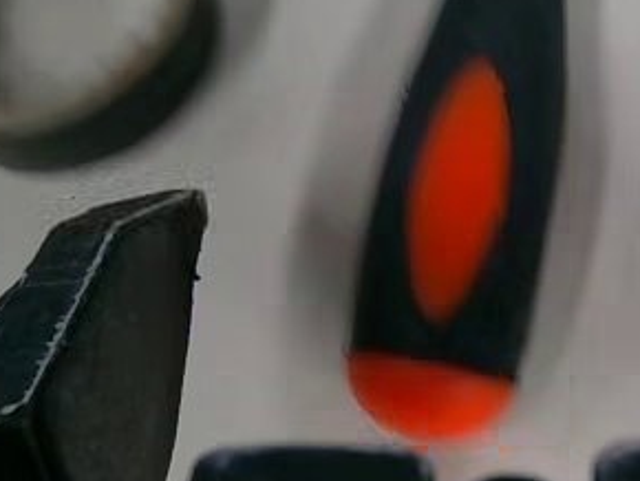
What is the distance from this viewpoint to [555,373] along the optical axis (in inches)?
4.80

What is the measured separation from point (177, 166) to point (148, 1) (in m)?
0.027

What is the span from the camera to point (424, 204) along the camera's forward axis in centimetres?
11.7

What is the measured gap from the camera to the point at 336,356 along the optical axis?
12.7 cm

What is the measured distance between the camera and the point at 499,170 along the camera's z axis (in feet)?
0.384

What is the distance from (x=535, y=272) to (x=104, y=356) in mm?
65

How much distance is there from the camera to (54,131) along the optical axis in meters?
0.132

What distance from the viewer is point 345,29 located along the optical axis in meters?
0.140

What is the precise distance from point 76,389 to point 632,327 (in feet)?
0.272

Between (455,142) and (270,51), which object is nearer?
(455,142)

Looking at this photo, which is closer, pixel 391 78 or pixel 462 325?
pixel 462 325

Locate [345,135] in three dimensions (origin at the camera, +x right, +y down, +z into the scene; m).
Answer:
(0.004, -0.016, 0.136)

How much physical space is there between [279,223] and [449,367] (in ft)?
0.117

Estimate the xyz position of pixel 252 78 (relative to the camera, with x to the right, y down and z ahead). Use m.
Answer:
(-0.010, -0.026, 0.139)

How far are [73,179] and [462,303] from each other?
6.5cm

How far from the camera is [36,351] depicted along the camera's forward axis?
0.214 ft

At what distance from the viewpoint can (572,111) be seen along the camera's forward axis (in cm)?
13.1

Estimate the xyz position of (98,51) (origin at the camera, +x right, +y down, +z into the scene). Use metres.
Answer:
(-0.034, -0.030, 0.140)

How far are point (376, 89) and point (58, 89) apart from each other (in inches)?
1.94

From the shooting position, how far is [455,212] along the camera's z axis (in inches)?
4.57
